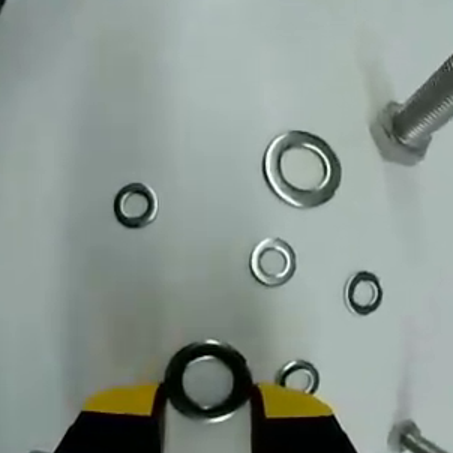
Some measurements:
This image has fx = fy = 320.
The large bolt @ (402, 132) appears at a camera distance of 0.12 meters.
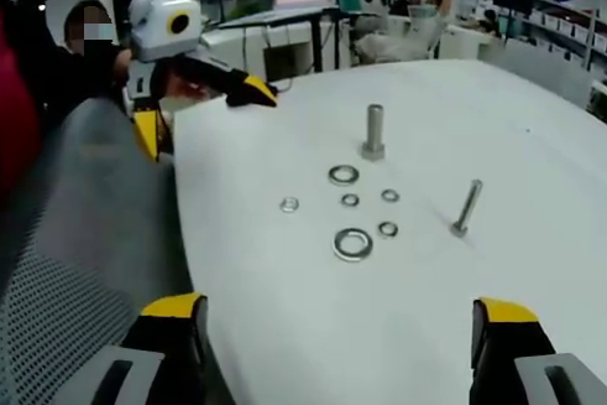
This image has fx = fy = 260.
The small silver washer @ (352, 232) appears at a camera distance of 0.24 meters.
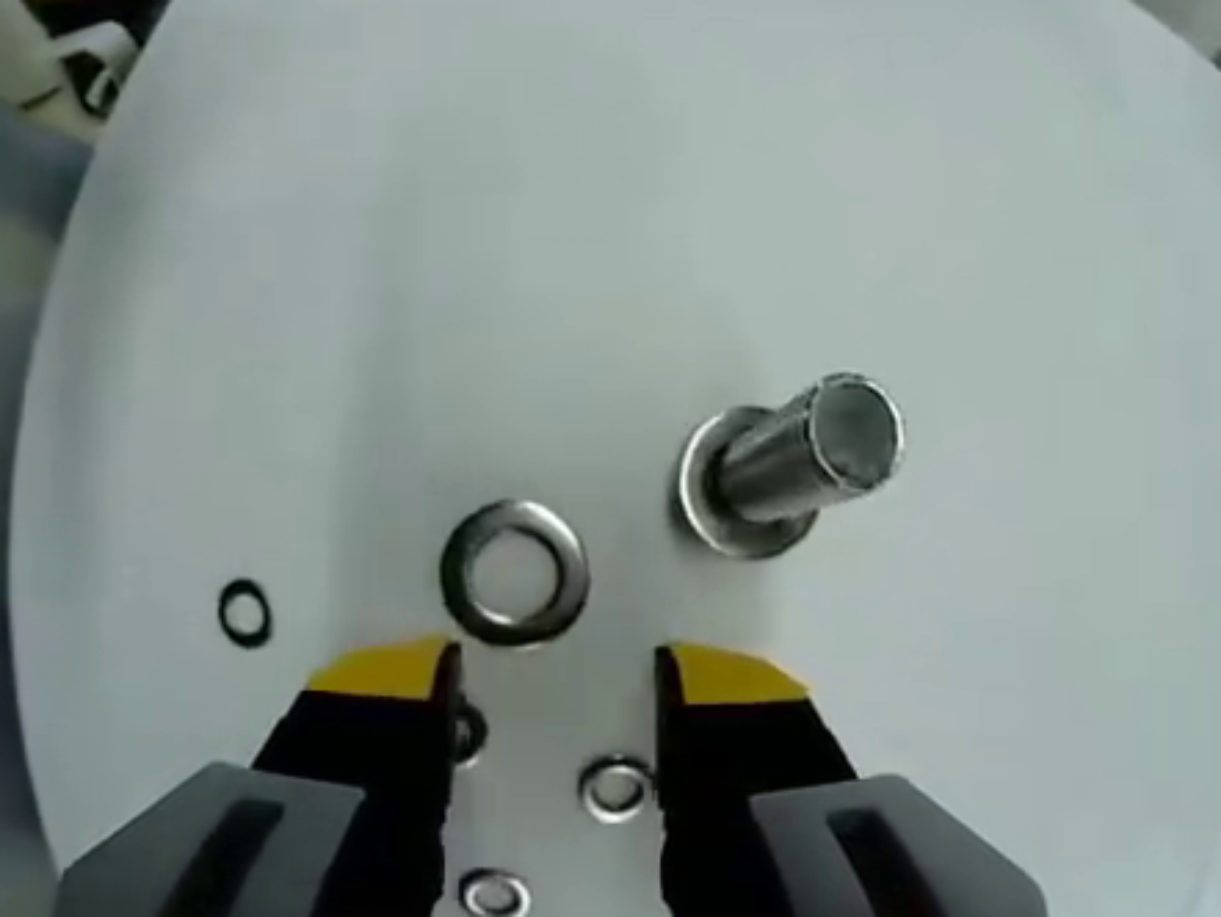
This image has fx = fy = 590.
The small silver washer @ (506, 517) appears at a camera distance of 0.14 meters.
